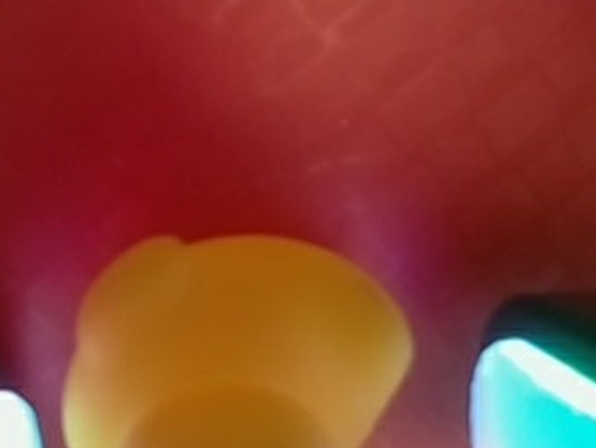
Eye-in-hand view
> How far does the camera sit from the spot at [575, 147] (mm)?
74 mm
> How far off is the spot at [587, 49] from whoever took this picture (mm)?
70 mm
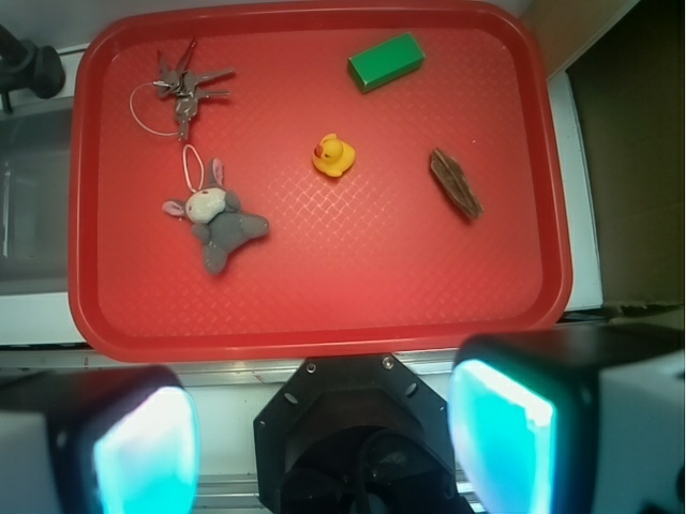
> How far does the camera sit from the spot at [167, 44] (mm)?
297 mm
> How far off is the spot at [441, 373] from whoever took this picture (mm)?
275 mm
